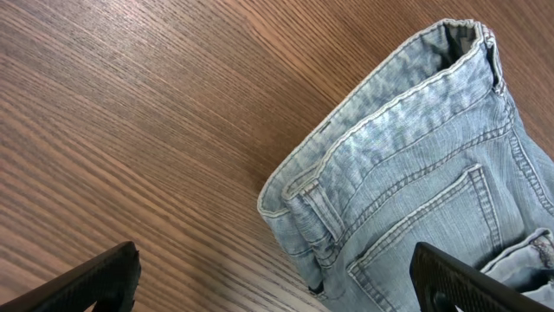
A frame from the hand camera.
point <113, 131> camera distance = 7.3 in
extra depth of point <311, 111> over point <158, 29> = 1.2 in
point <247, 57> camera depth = 7.6 in
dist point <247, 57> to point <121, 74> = 3.2 in
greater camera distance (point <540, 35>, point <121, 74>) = Point <540, 35>
